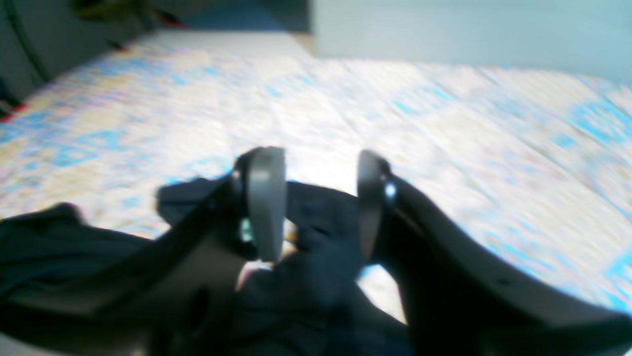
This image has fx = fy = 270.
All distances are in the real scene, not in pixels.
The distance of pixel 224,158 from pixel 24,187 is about 0.311 metres.
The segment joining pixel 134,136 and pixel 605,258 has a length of 0.600 metres.
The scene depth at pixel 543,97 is 0.393 metres.
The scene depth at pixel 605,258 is 0.225 metres.
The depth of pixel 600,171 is 0.287 metres.
